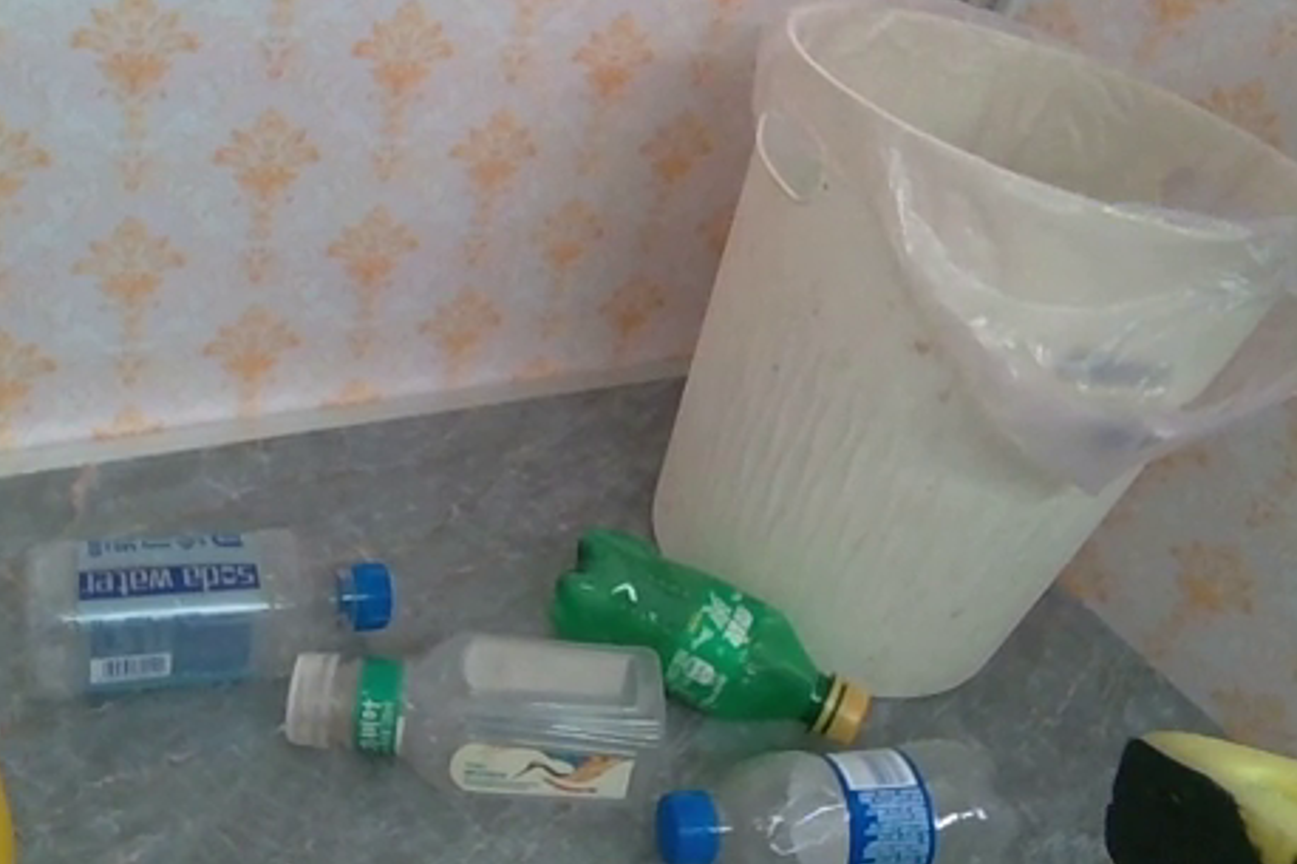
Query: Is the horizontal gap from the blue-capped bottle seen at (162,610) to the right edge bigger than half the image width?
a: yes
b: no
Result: a: yes
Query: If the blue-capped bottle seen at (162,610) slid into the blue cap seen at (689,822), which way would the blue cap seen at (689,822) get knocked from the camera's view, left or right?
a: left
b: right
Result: b: right
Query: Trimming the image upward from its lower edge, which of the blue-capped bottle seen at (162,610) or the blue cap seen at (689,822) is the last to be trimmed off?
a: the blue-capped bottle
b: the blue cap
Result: a: the blue-capped bottle
